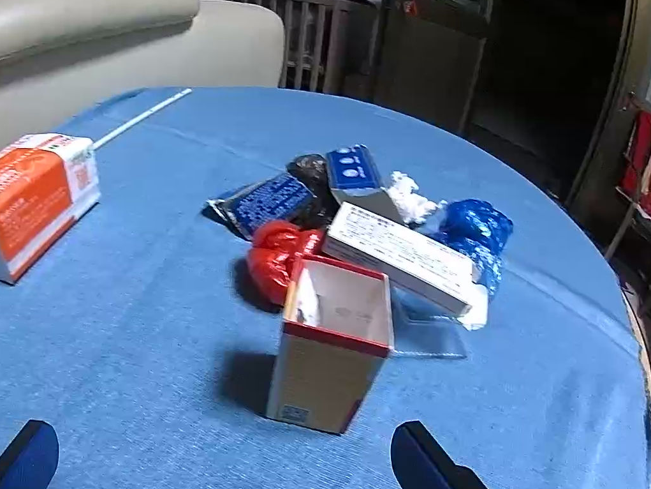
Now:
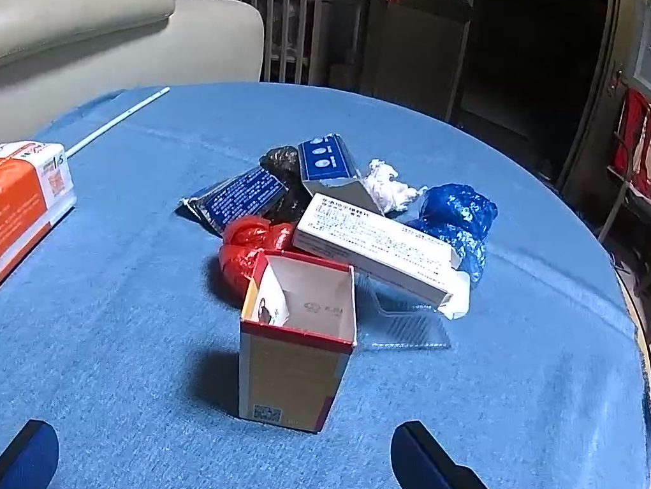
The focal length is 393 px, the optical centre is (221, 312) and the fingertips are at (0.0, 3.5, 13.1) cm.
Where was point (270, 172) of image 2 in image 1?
[297, 179]
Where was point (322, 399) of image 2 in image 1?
[351, 402]
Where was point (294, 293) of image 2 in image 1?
[326, 298]
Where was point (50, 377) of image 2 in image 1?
[75, 371]
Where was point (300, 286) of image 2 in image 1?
[333, 291]
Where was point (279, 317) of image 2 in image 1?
[312, 320]
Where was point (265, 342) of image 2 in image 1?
[306, 343]
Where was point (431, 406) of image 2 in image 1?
[447, 413]
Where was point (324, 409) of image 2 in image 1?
[351, 412]
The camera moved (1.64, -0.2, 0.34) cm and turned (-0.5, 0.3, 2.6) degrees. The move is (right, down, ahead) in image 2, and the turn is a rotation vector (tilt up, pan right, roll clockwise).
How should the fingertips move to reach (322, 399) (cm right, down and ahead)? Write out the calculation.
Match in image 1: (351, 402)
Lens distortion: too large to triangulate
Depth by eye: about 17.5 cm
Right of the camera: about 4.7 cm
Down from the camera: about 4.0 cm
Offset = (right, down, depth) - fingertips = (4.7, 4.0, 17.5) - (0.0, 3.5, 13.1) = (4.7, 0.5, 4.4) cm
Between the fingers? no
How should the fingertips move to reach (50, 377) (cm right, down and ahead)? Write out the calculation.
Match in image 1: (75, 371)
Lens distortion: too large to triangulate
Depth by eye: about 22.5 cm
Right of the camera: about -10.7 cm
Down from the camera: about 4.0 cm
Offset = (right, down, depth) - fingertips = (-10.7, 4.0, 22.5) - (0.0, 3.5, 13.1) = (-10.7, 0.5, 9.4) cm
Between the fingers? no
